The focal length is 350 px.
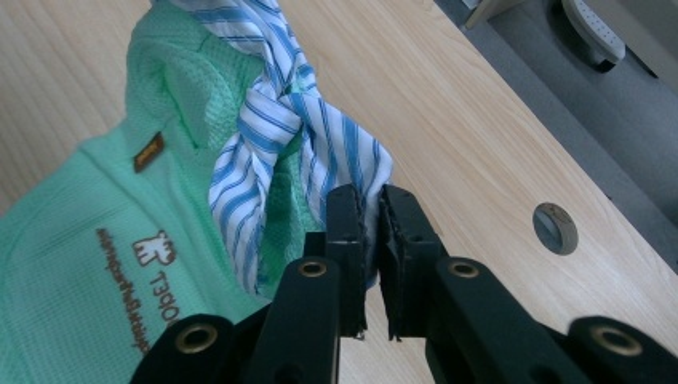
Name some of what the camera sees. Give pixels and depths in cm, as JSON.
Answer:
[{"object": "garment", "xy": [96, 233], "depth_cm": 20.5}]

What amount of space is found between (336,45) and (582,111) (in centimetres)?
125.2

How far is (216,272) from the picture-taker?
20.9 cm

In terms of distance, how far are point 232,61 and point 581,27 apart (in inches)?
65.47

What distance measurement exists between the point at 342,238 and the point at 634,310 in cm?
35.0

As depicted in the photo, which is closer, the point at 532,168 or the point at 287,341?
the point at 287,341

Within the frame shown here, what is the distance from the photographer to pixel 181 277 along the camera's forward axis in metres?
0.207

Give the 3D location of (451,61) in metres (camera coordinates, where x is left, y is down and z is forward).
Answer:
(-0.115, -0.132, 0.353)

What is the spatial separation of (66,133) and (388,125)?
232 millimetres

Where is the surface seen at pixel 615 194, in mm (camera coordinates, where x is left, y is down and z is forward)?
(-879, 9, 1096)

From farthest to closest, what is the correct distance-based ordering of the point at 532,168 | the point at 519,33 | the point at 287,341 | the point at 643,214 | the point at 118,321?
the point at 519,33 → the point at 643,214 → the point at 532,168 → the point at 118,321 → the point at 287,341

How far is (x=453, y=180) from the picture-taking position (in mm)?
296

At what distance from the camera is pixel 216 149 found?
0.437 feet

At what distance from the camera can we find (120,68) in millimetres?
252

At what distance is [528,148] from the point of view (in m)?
0.335

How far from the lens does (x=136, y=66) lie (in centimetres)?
13.8

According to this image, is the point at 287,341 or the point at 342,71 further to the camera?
the point at 342,71

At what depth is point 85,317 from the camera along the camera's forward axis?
0.188 meters
